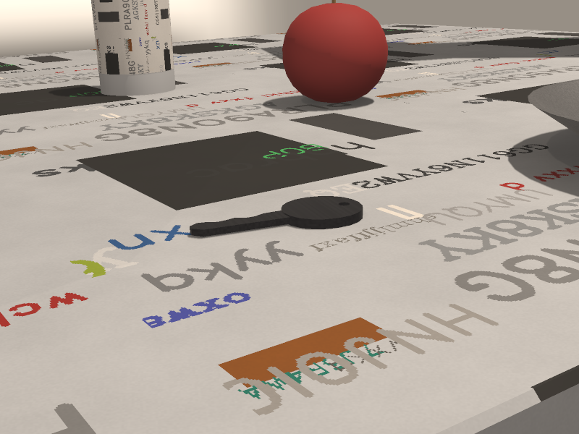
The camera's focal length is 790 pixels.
- How do the spot at [544, 304] and the key @ [292, 215] compare, which is closer to the camera?
a) the spot at [544, 304] b) the key @ [292, 215]
- a)
- Which is closer to the camera if you compare the spot at [305, 72] and the spot at [499, 406]?
a) the spot at [499, 406] b) the spot at [305, 72]
- a)
- Seen from the camera, which is farther off, the spot at [332, 22] or the spot at [107, 335]?
a) the spot at [332, 22] b) the spot at [107, 335]
- a)
- From the camera, how far is the spot at [385, 80]?
a) 41.0 centimeters b) 20.0 centimeters c) 28.6 centimeters d) 58.7 centimeters
- d)
- At what distance from the camera does the spot at [148, 28] appear?
a) 80.0 centimeters b) 54.9 centimeters
- b)
- The spot at [332, 22] and the spot at [544, 304]: distance?
a) 16.0 centimeters b) 57.5 centimeters c) 30.3 centimeters d) 8.4 centimeters
- c)
